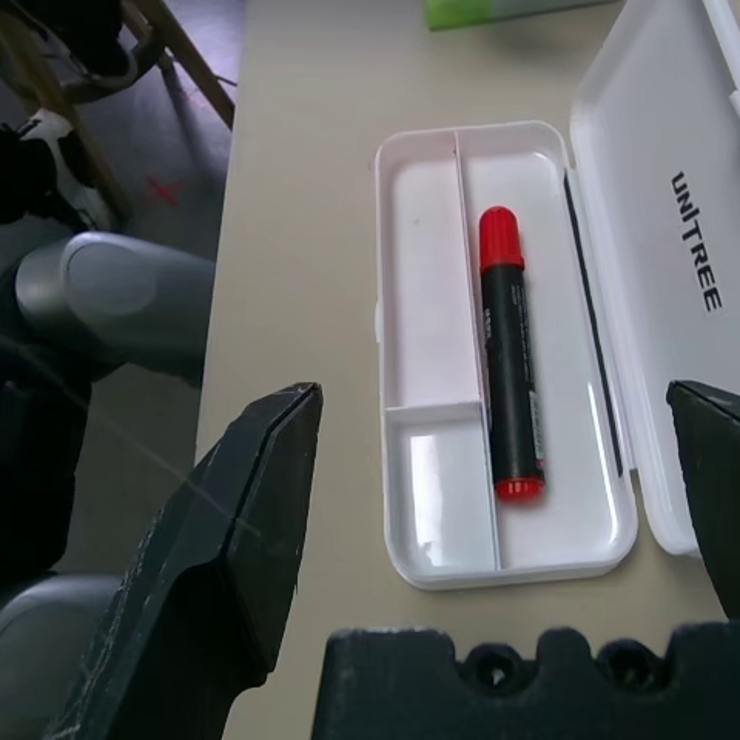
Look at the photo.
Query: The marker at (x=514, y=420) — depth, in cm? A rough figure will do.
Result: 22 centimetres or so.
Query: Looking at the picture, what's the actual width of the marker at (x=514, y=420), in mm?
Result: roughly 16 millimetres
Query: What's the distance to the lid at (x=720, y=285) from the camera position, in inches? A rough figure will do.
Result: Roughly 7 inches from the viewpoint.
